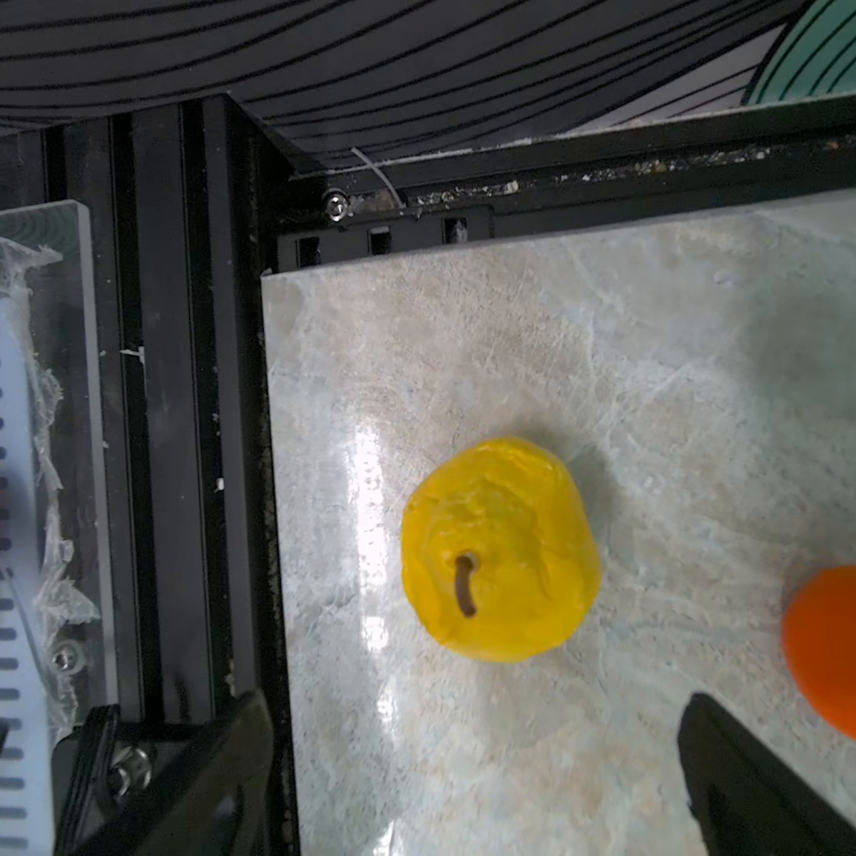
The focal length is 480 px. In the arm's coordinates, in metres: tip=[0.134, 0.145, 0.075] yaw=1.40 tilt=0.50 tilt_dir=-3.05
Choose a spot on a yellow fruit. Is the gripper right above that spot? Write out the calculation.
Yellow fruit: pixel (499, 547)
Going straight down, the gripper lands at: (482, 658)
Error right in the image ≈ 0.006 m
Error up in the image ≈ 0.028 m
Image right, in the arm's axes = (cos(yaw), sin(yaw)) = (cos(1.40), sin(1.40)) = (0.170, 0.985)
Image up, in the arm's axes = (-sin(yaw), cos(yaw)) = (-0.985, 0.170)
Move = error right · image right + error up · image up = 0.006 · (0.170, 0.985) + 0.028 · (-0.985, 0.170) = (-0.027, 0.011) m
Target = tip + move = (0.134, 0.145) + (-0.027, 0.011) = (0.107, 0.156) m
Distance to move = √((-0.027)² + 0.011²) = 0.029 m
Lined up (within 0.02 m)? 0.029 ≥ 0.02, so no
